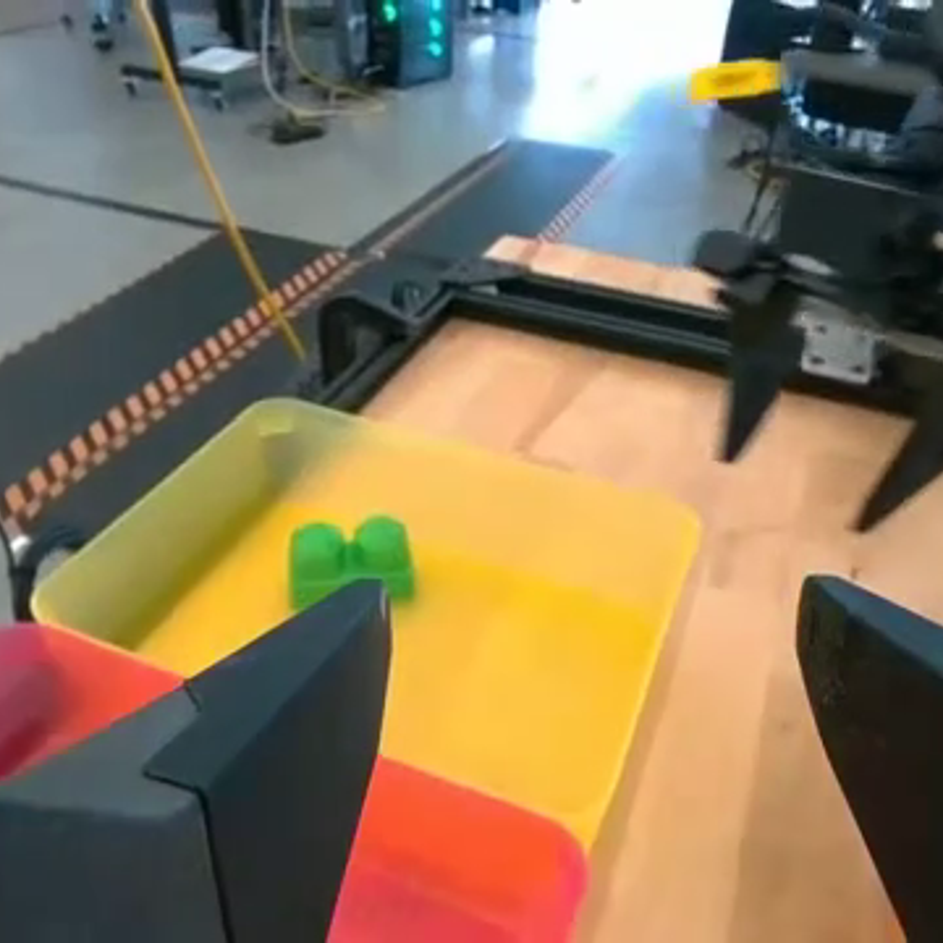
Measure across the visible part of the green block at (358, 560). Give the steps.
True span ~ 6.0 cm
Edge pixels: (289, 566), (409, 557)
Span in pixels = sqrt((409 - 289)**2 + (566 - 557)**2) = 120 px
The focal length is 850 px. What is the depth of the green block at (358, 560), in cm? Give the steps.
Distance from the camera = focal length * true span / span in pixels = 850 * 6.0 / 120 = 42.5 cm
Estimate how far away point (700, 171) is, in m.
3.621
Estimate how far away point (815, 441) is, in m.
0.586
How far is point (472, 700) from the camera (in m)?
0.400
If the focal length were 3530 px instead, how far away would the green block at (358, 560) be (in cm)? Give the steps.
Distance from the camera = focal length * true span / span in pixels = 3530 * 6.0 / 120 = 176.5 cm
